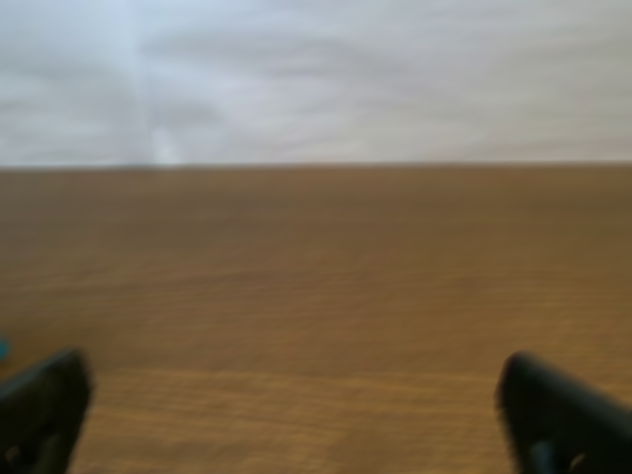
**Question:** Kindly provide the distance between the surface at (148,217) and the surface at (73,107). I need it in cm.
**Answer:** approx. 23 cm

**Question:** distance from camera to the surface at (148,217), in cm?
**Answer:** approx. 51 cm

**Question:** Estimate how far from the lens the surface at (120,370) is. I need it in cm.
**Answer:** approx. 31 cm

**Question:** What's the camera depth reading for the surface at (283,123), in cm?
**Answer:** approx. 60 cm

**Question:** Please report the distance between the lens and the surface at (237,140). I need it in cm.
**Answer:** approx. 62 cm

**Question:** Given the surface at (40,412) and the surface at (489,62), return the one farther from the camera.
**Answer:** the surface at (489,62)

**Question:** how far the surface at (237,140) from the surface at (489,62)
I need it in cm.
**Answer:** approx. 35 cm

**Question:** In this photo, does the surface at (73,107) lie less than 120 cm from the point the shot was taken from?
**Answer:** yes

